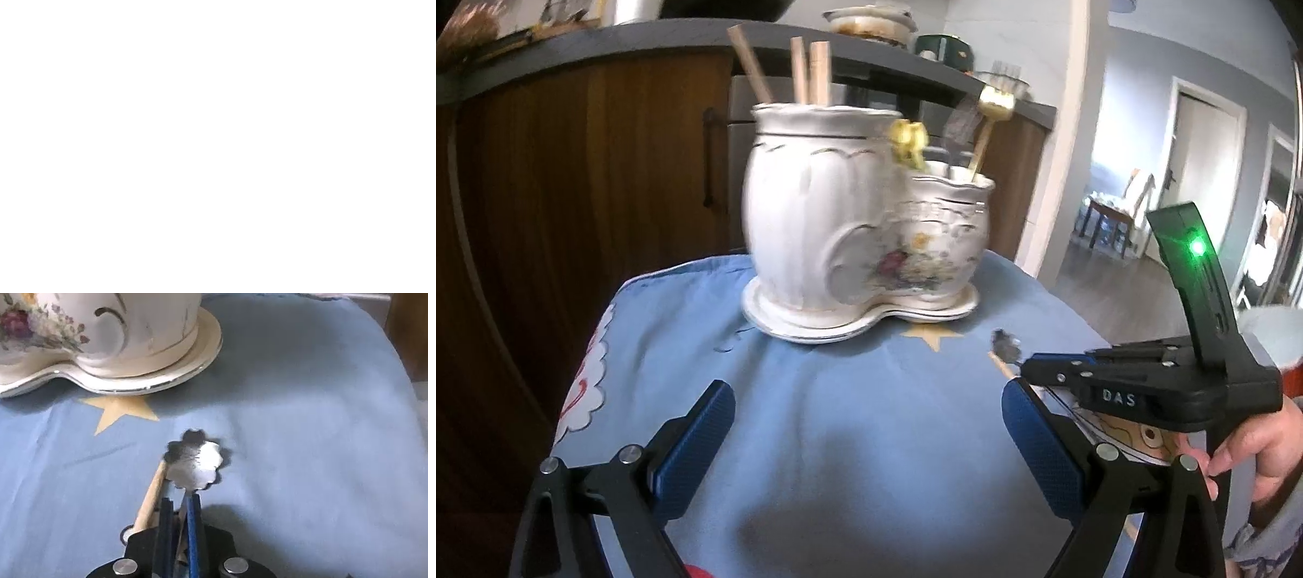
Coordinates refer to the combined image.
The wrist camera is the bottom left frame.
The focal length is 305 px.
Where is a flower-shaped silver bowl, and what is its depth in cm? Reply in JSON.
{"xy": [199, 465], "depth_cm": 14.3}
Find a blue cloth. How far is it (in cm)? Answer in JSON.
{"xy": [305, 403], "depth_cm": 16.0}
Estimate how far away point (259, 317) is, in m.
0.210
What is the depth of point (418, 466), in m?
0.125
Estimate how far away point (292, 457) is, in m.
0.140
